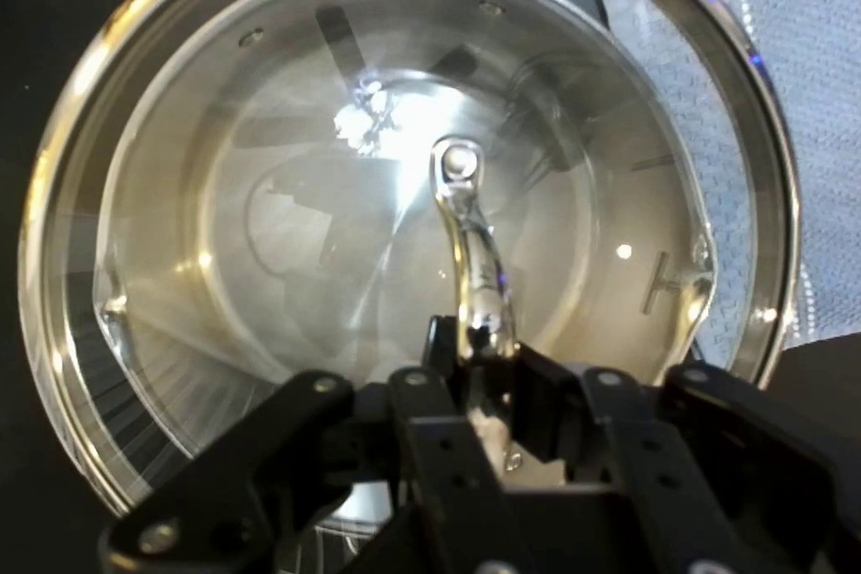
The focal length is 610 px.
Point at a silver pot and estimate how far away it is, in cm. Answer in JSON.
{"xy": [650, 251], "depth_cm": 22.3}
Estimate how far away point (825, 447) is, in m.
0.105
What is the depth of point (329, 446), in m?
0.111
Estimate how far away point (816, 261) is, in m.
0.348
